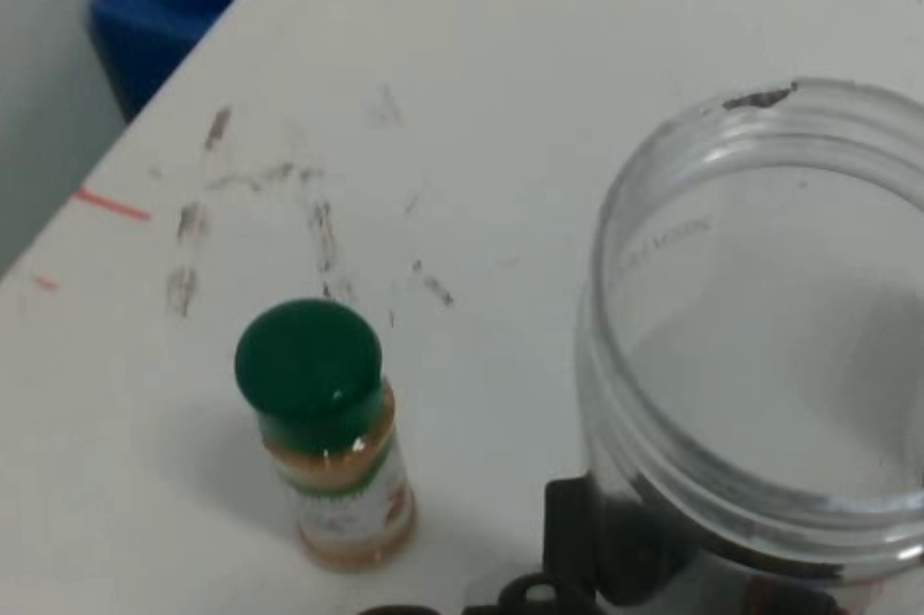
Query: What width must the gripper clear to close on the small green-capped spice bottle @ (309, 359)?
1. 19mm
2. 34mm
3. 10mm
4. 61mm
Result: 2.
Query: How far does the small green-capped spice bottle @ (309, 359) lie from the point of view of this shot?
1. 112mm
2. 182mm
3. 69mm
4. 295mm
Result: 4.
